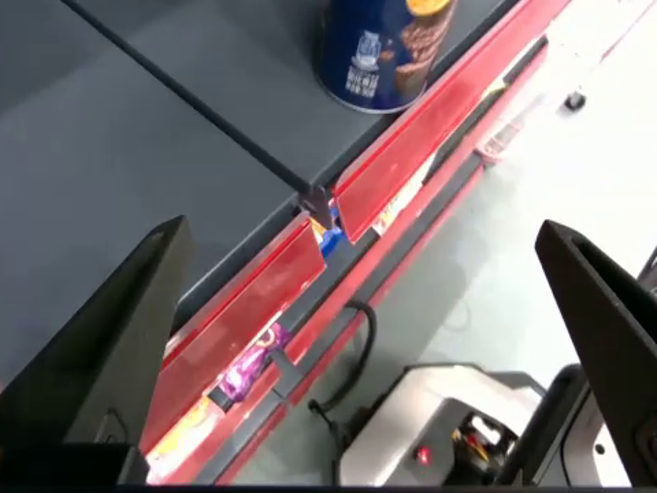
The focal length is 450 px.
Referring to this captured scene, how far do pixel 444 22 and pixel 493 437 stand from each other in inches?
38.85

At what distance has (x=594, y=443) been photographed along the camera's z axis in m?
0.34

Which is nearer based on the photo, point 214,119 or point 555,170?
point 214,119

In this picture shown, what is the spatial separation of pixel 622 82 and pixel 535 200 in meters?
0.70

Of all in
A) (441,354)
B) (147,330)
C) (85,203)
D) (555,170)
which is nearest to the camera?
(147,330)

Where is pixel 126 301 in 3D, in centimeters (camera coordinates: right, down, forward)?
(-4.3, 1.2, 9.5)

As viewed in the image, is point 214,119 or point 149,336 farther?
point 214,119

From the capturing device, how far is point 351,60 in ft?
0.76

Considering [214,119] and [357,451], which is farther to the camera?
[357,451]

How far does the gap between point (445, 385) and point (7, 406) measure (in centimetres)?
97.1

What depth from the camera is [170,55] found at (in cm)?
25.5

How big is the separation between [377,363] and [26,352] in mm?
992

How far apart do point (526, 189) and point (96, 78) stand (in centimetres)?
140.6

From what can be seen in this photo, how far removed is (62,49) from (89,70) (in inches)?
0.83

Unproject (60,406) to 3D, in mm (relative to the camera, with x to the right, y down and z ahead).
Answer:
(-43, 25, 71)

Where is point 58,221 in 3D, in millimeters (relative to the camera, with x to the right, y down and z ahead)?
(-122, -11, 205)

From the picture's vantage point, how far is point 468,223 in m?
1.34

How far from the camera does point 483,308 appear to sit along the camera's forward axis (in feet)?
4.07

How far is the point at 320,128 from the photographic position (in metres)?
0.25

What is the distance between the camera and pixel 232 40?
266mm

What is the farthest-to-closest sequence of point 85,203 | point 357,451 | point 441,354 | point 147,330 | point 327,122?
point 441,354
point 357,451
point 327,122
point 85,203
point 147,330

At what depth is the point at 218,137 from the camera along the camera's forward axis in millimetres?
236

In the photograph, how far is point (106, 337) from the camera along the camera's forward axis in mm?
88
